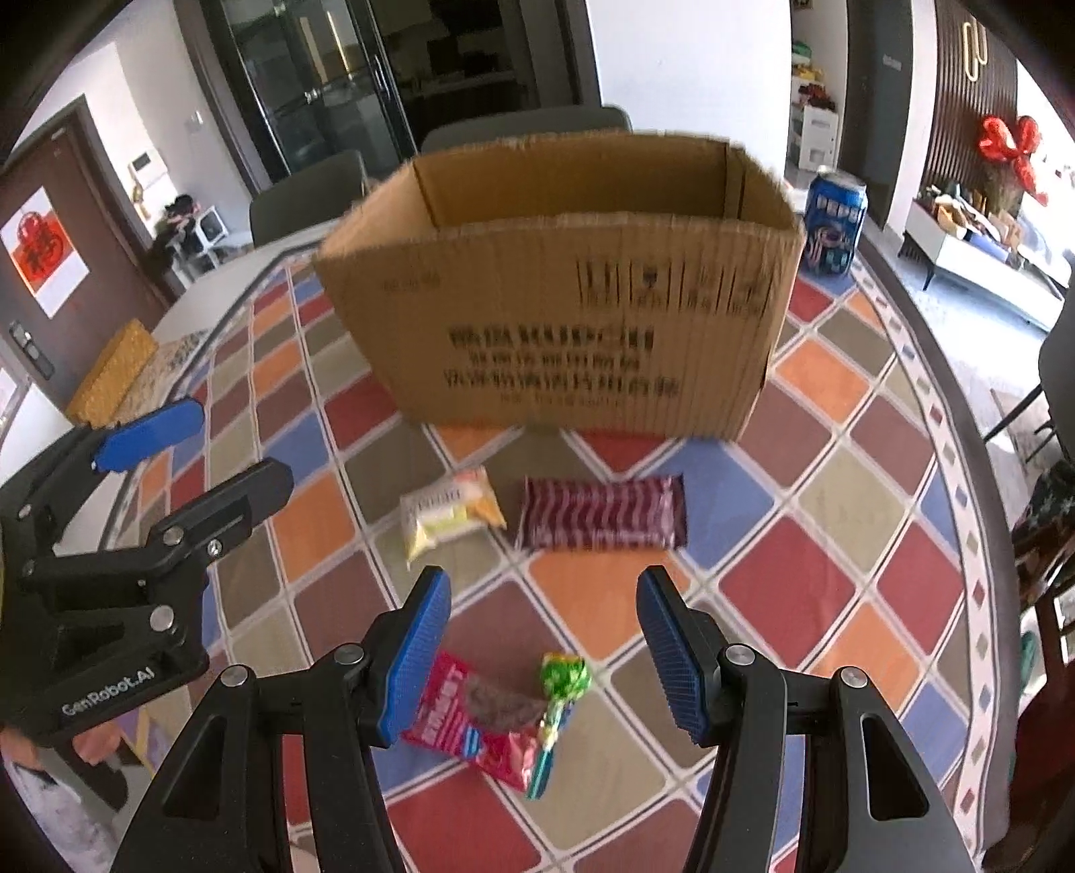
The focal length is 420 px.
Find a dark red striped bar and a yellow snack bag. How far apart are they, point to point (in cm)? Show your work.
Dark red striped bar: at (600, 514), depth ≈ 22.5 cm
Yellow snack bag: at (446, 514), depth ≈ 22.0 cm
Offset in the image plane ≈ 8.4 cm
Depth offset = 22.5 - 22.0 = 0.5 cm
Distance = √(offset in the image plane² + depth offset²) = √(8.4² + 0.5²) = 8.4 cm
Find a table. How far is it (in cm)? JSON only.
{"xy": [838, 497], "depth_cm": 21.1}
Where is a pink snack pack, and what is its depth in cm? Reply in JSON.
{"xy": [471, 712], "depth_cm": 17.3}
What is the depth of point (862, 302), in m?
0.297
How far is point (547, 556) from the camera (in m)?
0.227
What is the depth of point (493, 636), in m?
0.207
